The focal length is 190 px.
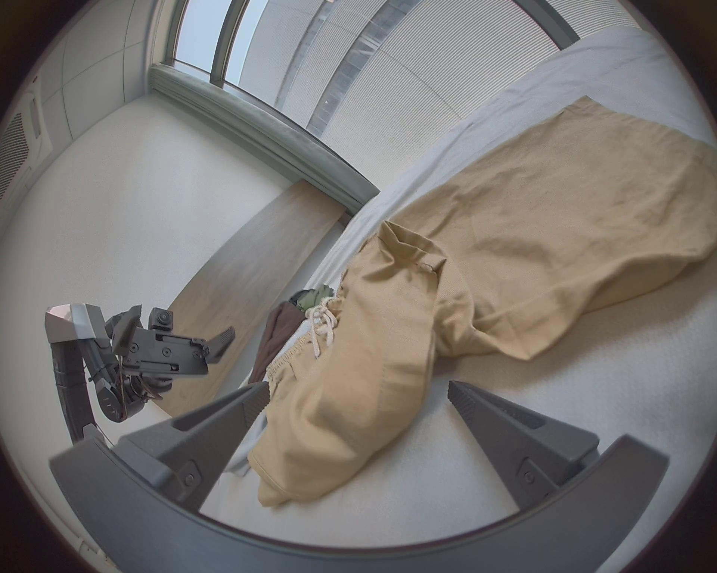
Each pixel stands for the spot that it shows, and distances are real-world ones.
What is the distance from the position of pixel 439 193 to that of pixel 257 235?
99.0cm

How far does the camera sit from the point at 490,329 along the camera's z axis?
90 mm

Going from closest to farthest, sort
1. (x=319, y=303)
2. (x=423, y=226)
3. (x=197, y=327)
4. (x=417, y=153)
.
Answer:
(x=423, y=226) < (x=319, y=303) < (x=197, y=327) < (x=417, y=153)

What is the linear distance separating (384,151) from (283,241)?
77.9cm

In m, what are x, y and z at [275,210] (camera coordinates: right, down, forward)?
(-0.488, -0.455, 1.049)

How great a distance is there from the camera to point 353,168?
1134 millimetres

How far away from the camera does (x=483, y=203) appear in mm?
158

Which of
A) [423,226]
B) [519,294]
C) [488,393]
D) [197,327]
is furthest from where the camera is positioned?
[197,327]

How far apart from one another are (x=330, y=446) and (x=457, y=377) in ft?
0.28

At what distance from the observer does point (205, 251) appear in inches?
32.86

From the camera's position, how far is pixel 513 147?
5.90 inches

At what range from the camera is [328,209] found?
122.8cm

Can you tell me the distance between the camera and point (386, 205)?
616 millimetres

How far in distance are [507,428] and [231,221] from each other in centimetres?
126.1

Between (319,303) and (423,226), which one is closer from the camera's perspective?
(423,226)

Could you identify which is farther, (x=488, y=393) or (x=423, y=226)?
(x=423, y=226)

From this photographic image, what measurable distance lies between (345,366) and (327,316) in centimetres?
18.5

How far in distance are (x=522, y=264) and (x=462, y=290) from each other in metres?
0.04

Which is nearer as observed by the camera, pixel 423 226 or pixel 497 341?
pixel 497 341

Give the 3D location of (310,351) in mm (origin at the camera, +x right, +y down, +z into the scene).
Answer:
(-69, 93, 272)

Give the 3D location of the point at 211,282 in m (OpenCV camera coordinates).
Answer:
(-0.687, -0.022, 0.770)

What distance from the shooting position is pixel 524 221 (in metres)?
0.11

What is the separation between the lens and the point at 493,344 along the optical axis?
81 millimetres
